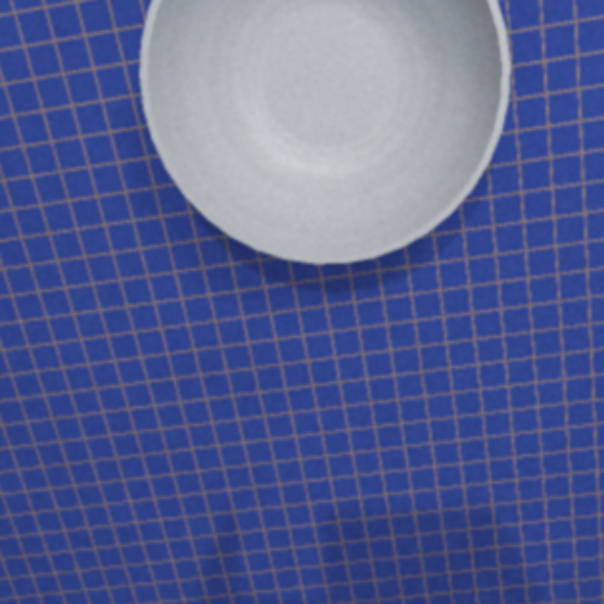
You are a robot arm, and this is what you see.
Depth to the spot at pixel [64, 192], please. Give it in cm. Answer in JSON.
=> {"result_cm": 37.9}
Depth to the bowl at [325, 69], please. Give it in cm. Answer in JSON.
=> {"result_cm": 34.4}
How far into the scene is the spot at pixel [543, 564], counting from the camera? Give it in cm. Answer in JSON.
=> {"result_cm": 43.2}
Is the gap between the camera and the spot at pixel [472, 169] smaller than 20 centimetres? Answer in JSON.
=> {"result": false}
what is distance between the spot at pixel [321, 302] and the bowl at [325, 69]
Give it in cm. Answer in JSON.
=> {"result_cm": 11.4}
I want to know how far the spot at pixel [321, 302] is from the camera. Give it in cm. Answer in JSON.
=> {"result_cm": 38.7}
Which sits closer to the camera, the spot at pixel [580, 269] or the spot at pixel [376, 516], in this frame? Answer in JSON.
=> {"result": "spot at pixel [580, 269]"}
